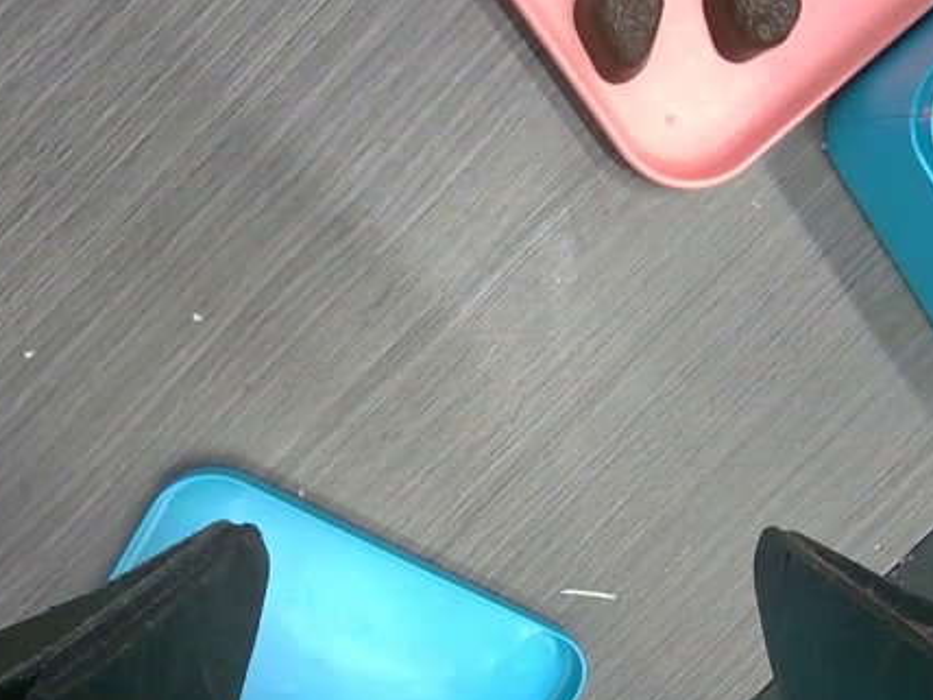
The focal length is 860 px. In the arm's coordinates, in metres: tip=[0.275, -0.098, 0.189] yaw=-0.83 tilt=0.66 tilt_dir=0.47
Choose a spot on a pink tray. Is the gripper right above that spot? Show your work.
Pink tray: pixel (696, 116)
Going straight down, the gripper lands at: (416, 371)
Gap right in the picture ≈ 0.102 m
Gap up in the picture ≈ 0.091 m
Picture right, in the arm's axes = (cos(yaw), sin(yaw)) = (cos(-0.83), sin(-0.83)) = (0.675, -0.738)
Picture up, in the arm's axes = (-sin(yaw), cos(yaw)) = (0.738, 0.675)
Move = gap right * picture right + gap up * picture up = 0.102 * (0.675, -0.738) + 0.091 * (0.738, 0.675) = (0.136, -0.014) m
Target = tip + move = (0.275, -0.098) + (0.136, -0.014) = (0.411, -0.112) m
Length of the move = sqrt(0.136^2 + (-0.014)^2) = 0.137 m
Lined up (within 0.02 m)? 0.137 >= 0.02, so no
